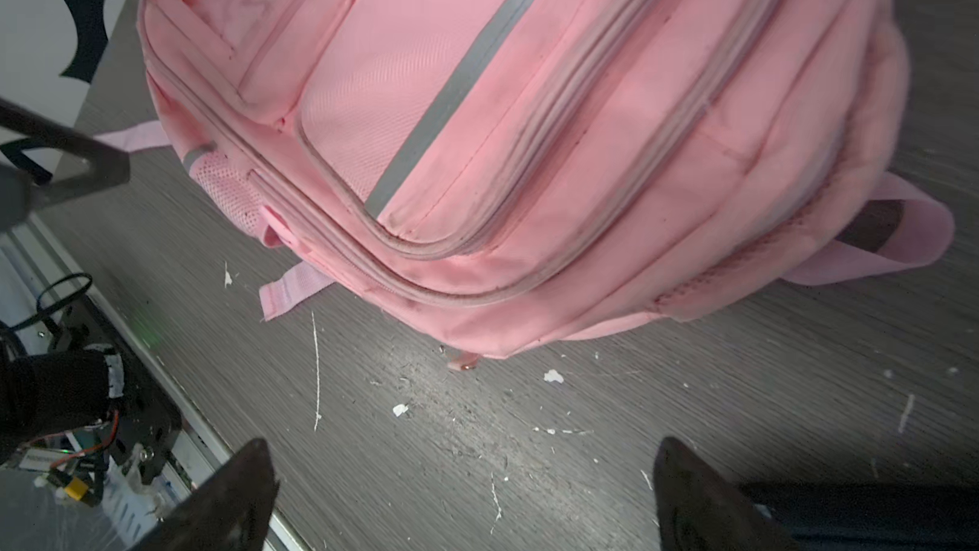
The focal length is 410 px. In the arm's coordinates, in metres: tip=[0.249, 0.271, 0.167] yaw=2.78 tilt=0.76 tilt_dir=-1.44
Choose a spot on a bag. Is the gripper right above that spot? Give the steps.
Bag: pixel (537, 78)
Where the gripper would land: (573, 365)
Error right in the picture ≈ 0.010 m (measured in the arm's xy plane; from this camera angle, the point appears left of the landing spot)
Error up in the picture ≈ 0.109 m
Picture right, in the arm's axes = (cos(yaw), sin(yaw)) = (cos(2.78), sin(2.78)) = (-0.935, 0.354)
Picture up, in the arm's axes = (-sin(yaw), cos(yaw)) = (-0.354, -0.935)
Move = error right × picture right + error up × picture up = 0.010 × (-0.935, 0.354) + 0.109 × (-0.354, -0.935) = (-0.048, -0.098) m
Target = tip + move = (0.249, 0.271) + (-0.048, -0.098) = (0.201, 0.173) m
Length of the move = √((-0.048)² + (-0.098)²) = 0.109 m
Lined up (within 0.02 m)? 0.109 ≥ 0.02, so no
